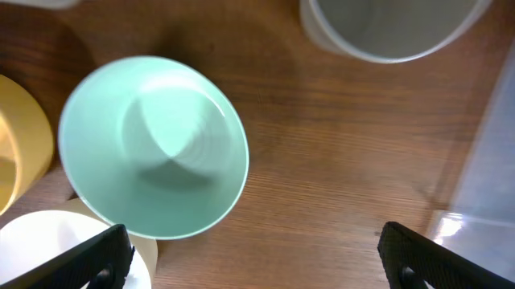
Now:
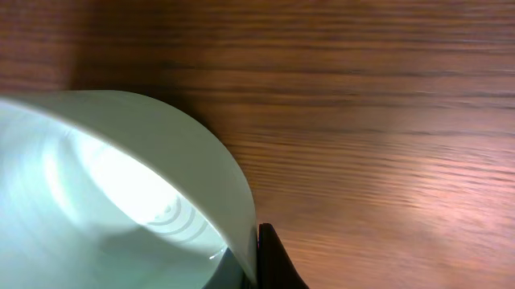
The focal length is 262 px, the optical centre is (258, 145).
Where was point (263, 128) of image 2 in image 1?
[286, 117]
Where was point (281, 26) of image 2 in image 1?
[299, 70]
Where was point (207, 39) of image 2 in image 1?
[265, 73]
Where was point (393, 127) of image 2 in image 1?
[347, 119]
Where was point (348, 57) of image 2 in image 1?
[328, 86]
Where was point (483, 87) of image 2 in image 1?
[383, 102]
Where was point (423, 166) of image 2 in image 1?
[362, 140]
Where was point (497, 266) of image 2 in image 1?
[402, 200]
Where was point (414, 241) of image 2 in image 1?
[360, 185]
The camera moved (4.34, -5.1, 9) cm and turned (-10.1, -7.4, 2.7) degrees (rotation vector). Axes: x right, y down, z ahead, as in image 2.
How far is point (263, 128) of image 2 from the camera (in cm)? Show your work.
Same point in image 1: (286, 117)
Lens distortion: small
Corrected for the turn = (286, 117) rotated by (10.1, 7.4, -2.7) degrees = (320, 65)
Disparity in y = 65 - 128 = -63 px
Pixels from centre = 65 - 145 = -80 px
Depth = (focal length * move down - pixels from centre * move ahead) / disparity = (262 * (-5.1) - (-80) * 9) / (-63) = (-1336.2 - (-720)) / (-63) = -616.2 / (-63) = 9.8 cm
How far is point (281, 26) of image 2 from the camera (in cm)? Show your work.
Same point in image 1: (299, 70)
Lens distortion: small
Corrected for the turn = (299, 70) rotated by (10.1, 7.4, -2.7) degrees = (334, 11)
Disparity in x = 334 - 281 = 53 px
Pixels from centre = 334 - 258 = 76 px
Depth = (focal length * move right - pixels from centre * move ahead) / disparity = (262 * 4.34 - 76 * 9) / 53 = (1137.08 - 684) / 53 = 453.08 / 53 = 8.5 cm
